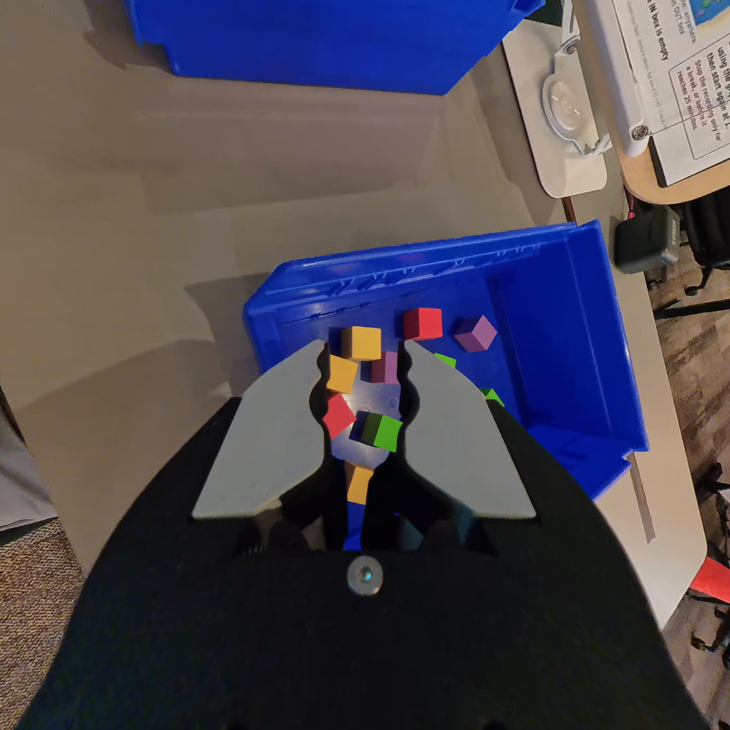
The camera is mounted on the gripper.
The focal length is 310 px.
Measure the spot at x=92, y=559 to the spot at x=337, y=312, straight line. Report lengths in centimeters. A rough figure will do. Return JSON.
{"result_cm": 22}
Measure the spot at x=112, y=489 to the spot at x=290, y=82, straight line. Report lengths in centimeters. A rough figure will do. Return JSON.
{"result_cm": 33}
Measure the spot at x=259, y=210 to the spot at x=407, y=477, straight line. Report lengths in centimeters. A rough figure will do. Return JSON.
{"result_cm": 24}
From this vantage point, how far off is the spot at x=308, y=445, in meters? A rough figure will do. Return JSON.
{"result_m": 0.08}
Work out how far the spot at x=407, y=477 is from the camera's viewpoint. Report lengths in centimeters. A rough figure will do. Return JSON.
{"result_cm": 7}
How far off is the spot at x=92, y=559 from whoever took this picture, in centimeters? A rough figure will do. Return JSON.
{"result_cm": 18}
